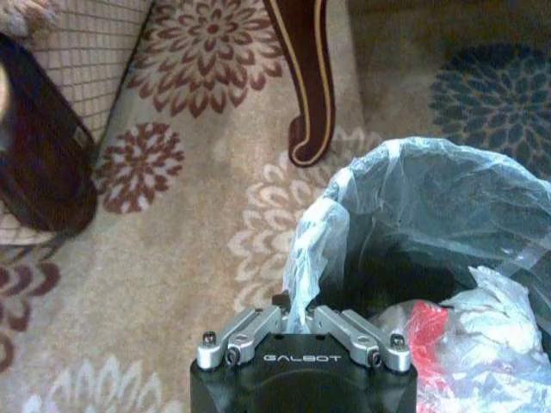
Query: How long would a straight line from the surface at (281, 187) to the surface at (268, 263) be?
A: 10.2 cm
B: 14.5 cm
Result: B
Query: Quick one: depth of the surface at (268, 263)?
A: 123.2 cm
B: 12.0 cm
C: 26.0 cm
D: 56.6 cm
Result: D
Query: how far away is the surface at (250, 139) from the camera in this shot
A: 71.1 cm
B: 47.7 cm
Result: A
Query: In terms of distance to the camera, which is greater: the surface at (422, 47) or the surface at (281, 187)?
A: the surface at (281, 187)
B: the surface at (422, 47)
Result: B
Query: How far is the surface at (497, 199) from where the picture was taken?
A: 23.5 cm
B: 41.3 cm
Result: A
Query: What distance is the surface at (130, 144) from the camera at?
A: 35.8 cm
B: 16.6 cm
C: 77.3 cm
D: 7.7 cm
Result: C
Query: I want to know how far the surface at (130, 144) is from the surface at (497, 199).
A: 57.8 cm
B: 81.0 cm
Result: B
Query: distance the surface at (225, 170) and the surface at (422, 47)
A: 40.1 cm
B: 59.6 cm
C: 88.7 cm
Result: B
